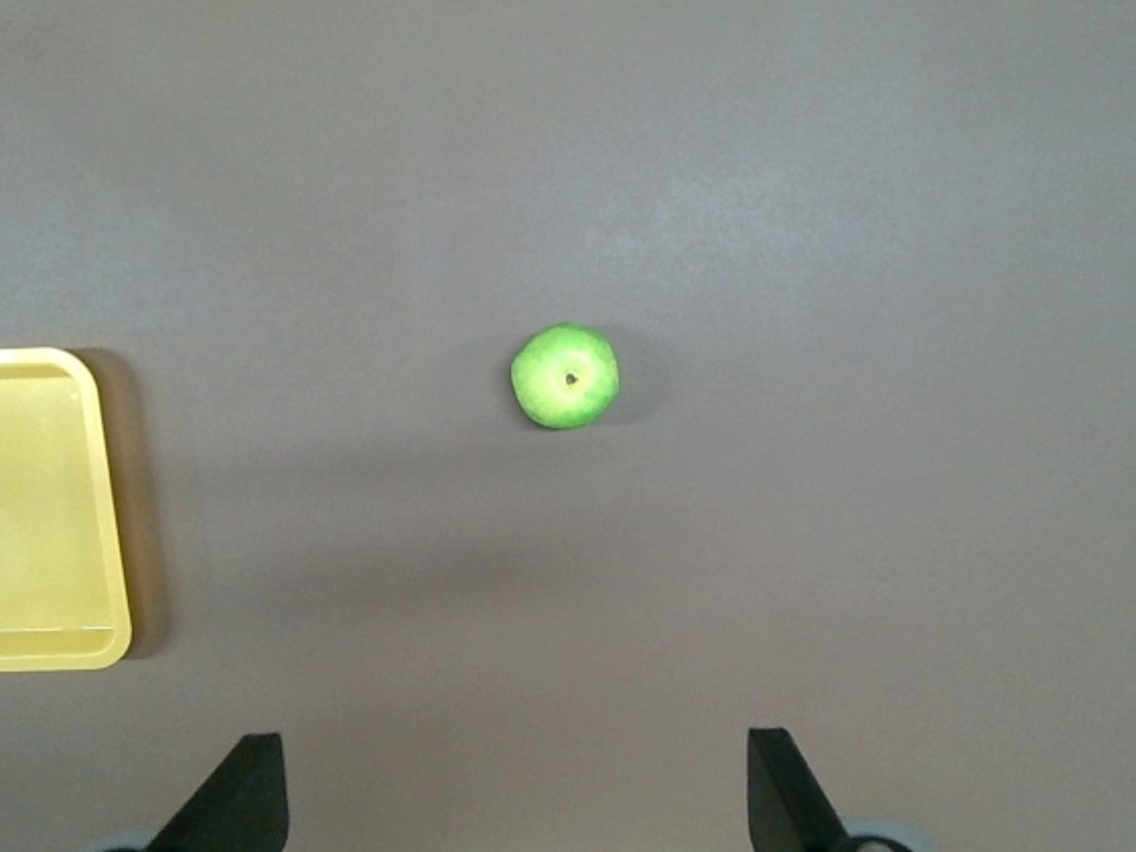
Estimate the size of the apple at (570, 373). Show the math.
Physical size ≈ 7.7 cm
Opposite edges: (518, 400), (614, 352)
Size in the image = √((614 - 518)² + (400 - 352)²) = 107 px
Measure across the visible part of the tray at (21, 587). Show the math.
Physical size ≈ 26.5 cm
Opposite edges: (23, 349), (23, 668)
Size in the image = 668 - 349 = 319 px
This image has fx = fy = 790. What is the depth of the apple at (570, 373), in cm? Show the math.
Depth = focal length × physical size / size in the image = 790 × 7.7 / 107 = 56.9 cm
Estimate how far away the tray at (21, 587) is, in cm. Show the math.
Depth = focal length × physical size / size in the image = 790 × 26.5 / 319 = 65.6 cm
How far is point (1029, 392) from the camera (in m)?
0.604
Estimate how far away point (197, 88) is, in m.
0.585
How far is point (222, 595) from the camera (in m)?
0.659
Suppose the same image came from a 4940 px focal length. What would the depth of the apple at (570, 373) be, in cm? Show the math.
Depth = focal length × physical size / size in the image = 4940 × 7.7 / 107 = 355.5 cm
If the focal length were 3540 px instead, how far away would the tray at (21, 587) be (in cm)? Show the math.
Depth = focal length × physical size / size in the image = 3540 × 26.5 / 319 = 294.1 cm
